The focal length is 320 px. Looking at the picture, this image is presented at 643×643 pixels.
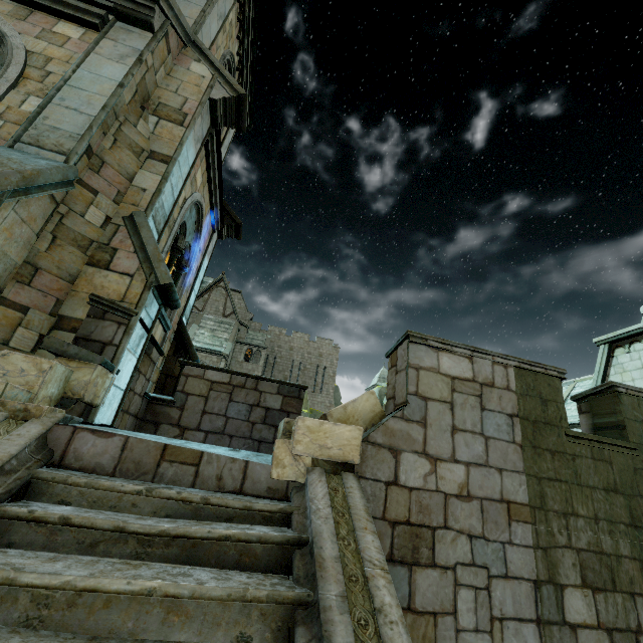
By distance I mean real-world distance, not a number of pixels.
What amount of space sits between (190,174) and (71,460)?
5825 mm

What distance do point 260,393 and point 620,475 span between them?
5.73 metres

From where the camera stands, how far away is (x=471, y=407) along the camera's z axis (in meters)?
3.88

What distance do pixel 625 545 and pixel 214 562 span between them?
4.55 meters

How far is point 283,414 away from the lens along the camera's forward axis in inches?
264

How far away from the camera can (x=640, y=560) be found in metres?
3.66

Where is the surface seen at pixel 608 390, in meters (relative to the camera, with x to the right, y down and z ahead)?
(4.14, 0.99, 4.64)

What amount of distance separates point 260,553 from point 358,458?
123 cm

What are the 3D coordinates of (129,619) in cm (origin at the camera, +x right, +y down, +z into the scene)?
(-109, 168, 181)

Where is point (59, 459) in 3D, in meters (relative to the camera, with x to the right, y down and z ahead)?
(-2.22, 1.17, 2.72)

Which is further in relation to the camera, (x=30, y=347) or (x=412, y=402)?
(x=30, y=347)

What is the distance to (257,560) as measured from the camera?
235 cm

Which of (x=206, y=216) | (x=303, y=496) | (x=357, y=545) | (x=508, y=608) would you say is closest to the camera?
(x=357, y=545)

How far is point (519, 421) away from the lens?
398cm

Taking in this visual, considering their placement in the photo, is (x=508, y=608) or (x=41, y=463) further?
(x=508, y=608)

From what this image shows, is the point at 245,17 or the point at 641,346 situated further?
the point at 641,346

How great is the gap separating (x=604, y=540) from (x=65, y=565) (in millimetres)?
5151

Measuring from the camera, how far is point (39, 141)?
449 centimetres

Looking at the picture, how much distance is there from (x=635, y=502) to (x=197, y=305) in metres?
38.7

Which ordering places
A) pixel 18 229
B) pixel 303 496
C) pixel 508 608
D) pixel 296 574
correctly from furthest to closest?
pixel 18 229 → pixel 508 608 → pixel 303 496 → pixel 296 574

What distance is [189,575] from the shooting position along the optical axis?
2.09 meters

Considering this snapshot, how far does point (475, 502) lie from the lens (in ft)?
11.3

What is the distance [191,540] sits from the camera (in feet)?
7.59
